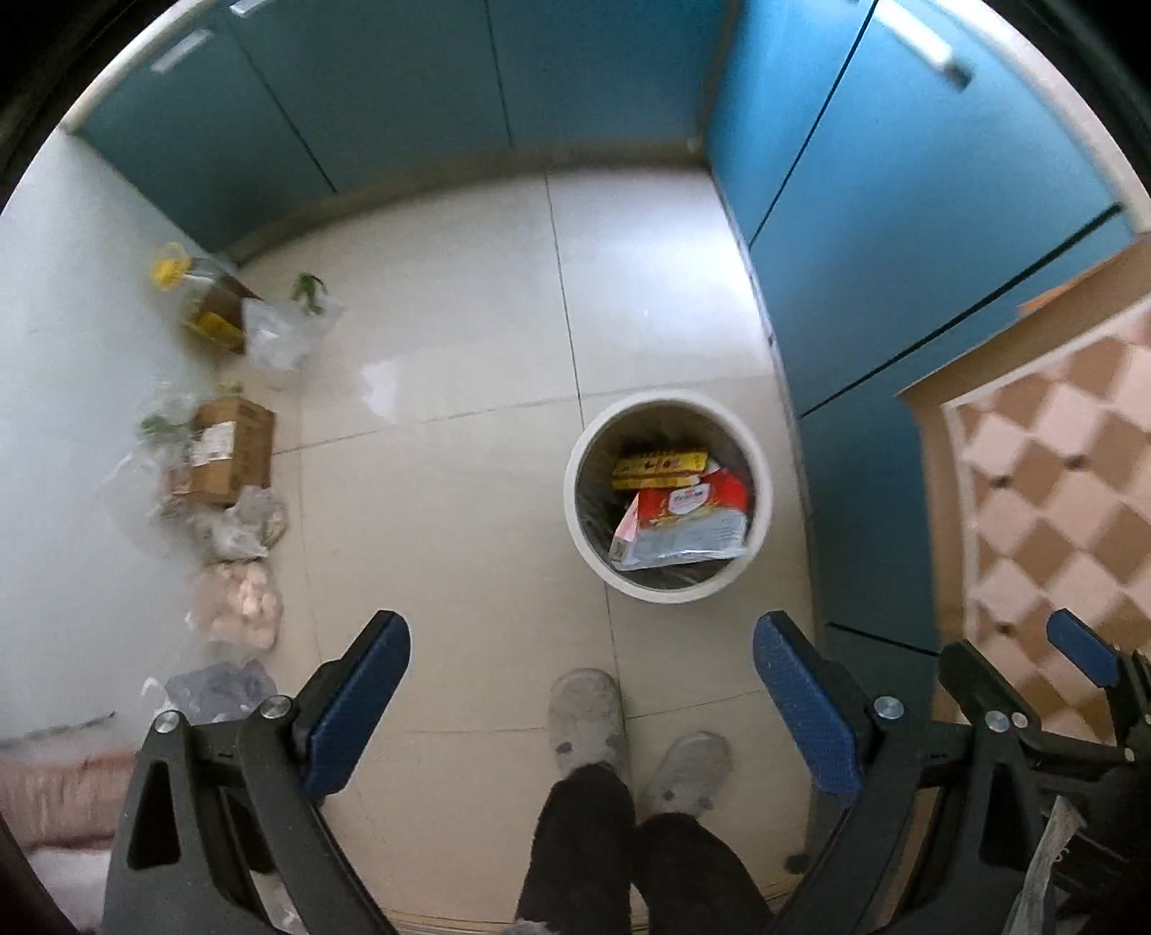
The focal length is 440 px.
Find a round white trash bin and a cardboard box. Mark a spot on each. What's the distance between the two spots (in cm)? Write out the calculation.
Round white trash bin: at (657, 420), depth ≈ 57.3 cm
Cardboard box: at (234, 430), depth ≈ 63.1 cm
Offset in the image plane ≈ 74.3 cm
Depth offset = 63.1 − 57.3 = 5.8 cm
Total distance = √(offset in the image plane² + depth offset²) = √(74.3² + 5.8²) = 74.5 cm
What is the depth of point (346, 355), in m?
0.782
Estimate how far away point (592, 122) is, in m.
0.666
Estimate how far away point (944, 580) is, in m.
0.289
